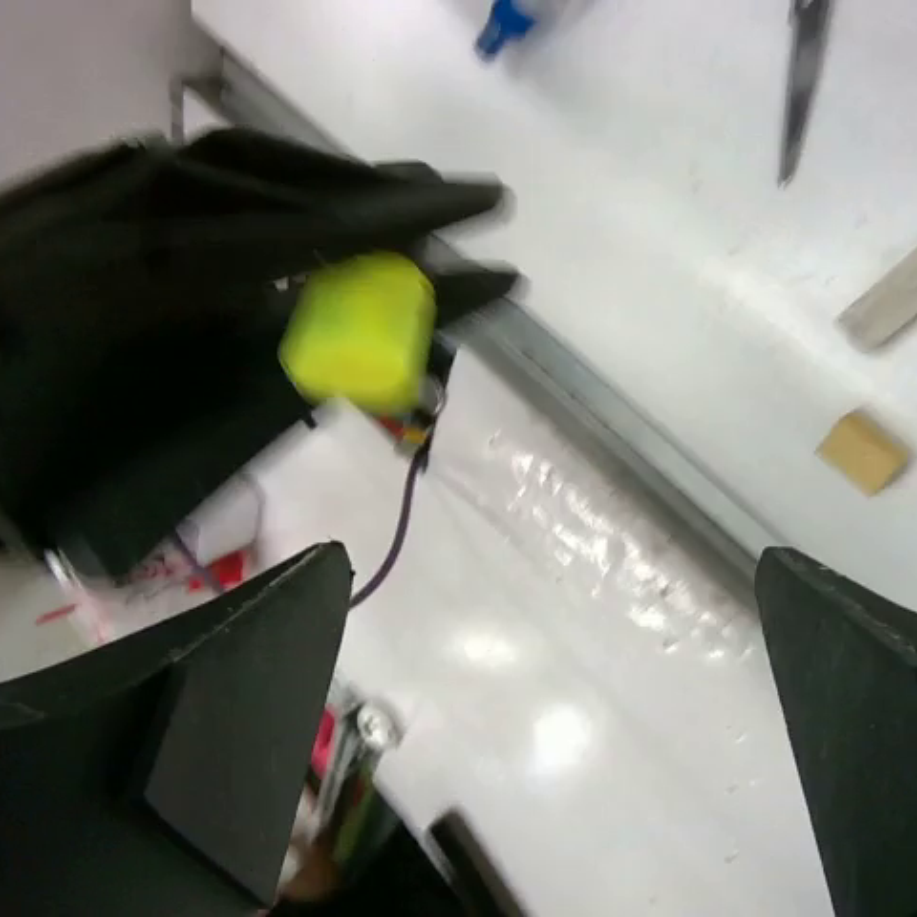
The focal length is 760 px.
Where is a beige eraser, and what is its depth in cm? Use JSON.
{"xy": [858, 447], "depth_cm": 32.8}
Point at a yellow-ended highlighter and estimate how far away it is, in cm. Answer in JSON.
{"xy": [358, 339], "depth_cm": 15.5}
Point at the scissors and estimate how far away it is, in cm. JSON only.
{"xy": [809, 42], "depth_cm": 29.5}
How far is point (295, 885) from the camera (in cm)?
83.8
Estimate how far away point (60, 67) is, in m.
0.592
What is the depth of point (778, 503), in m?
0.378
